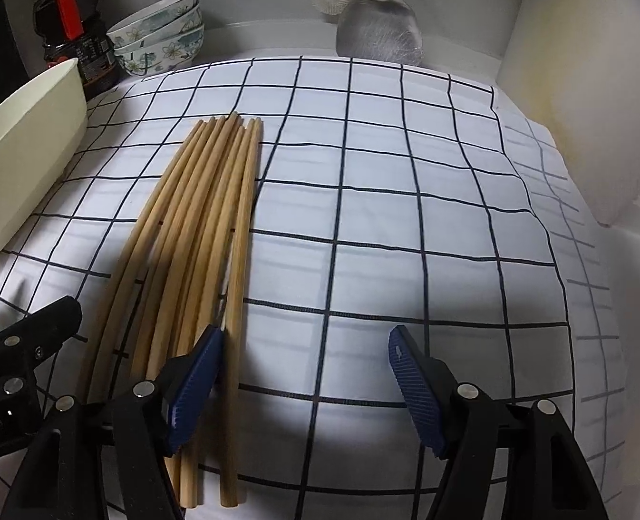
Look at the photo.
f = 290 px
Query: Depth order question: does the spot at pixel <376, 29> come after the spot at <237, 305> going away from the camera? Return a boolean.
Result: true
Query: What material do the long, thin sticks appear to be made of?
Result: The sticks appear to be made of wood.
Query: Between the spot at <228, 255> and the spot at <463, 178>, how much farther out is the latter, in millimetres?
Result: 35mm
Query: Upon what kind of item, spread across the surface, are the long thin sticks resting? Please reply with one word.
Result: Cloth
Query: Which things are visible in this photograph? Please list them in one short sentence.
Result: The photograph shows a bundle of sticks, a checked cloth, a cream container, stacked patterned bowls, a dark jar with a red part, a grey rounded object and black gripper fingers with blue pads.
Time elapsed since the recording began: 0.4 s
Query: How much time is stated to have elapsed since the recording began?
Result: 0.4 seconds
